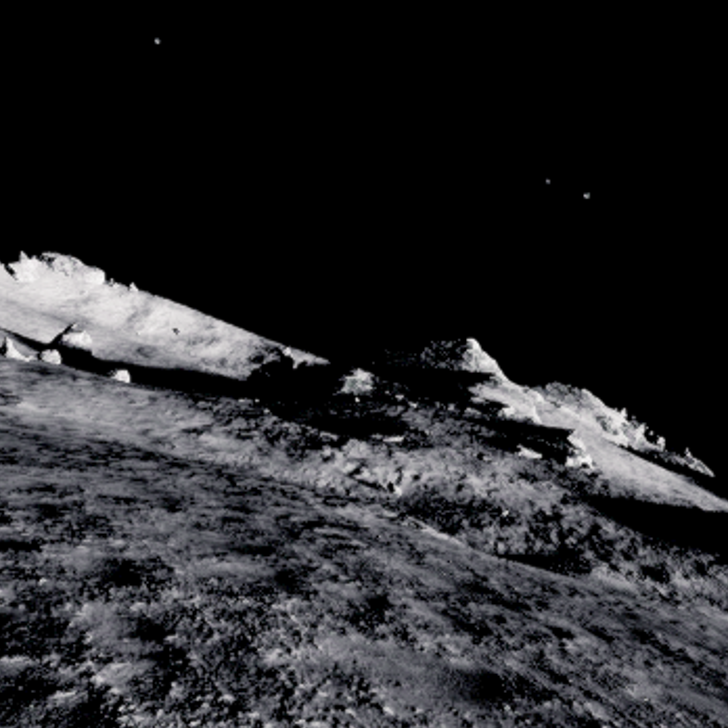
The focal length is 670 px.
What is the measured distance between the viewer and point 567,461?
5184 cm

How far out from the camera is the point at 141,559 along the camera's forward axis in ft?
20.2

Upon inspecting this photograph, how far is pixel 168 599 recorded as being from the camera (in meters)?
4.98

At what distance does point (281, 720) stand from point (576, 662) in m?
5.09

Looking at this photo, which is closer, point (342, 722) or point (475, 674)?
point (342, 722)

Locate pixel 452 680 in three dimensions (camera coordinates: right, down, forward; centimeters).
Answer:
(68, 251, 513)

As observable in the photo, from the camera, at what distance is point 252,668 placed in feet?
13.0

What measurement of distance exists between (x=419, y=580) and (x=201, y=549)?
3.85 meters

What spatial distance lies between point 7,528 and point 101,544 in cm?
92

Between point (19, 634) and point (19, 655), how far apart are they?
31 centimetres

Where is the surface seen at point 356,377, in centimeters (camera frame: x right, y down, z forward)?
(-111, 186, 6707)

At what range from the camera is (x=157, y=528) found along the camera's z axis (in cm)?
816

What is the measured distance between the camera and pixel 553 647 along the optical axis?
785 cm

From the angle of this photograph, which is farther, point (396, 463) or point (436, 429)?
point (436, 429)

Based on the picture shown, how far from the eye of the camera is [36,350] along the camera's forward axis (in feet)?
231

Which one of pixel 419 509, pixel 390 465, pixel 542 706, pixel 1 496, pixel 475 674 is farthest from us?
pixel 390 465

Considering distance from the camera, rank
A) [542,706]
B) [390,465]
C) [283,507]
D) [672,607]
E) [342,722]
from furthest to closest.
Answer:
[390,465]
[672,607]
[283,507]
[542,706]
[342,722]

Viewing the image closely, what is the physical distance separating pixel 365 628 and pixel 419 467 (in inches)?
1168

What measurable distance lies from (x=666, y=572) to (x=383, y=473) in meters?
12.1

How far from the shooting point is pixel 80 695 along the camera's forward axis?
2838mm

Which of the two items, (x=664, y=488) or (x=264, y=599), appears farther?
(x=664, y=488)

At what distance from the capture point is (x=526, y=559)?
76.1ft

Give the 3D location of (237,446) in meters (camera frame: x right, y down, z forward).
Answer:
(-5.74, 3.85, 29.17)
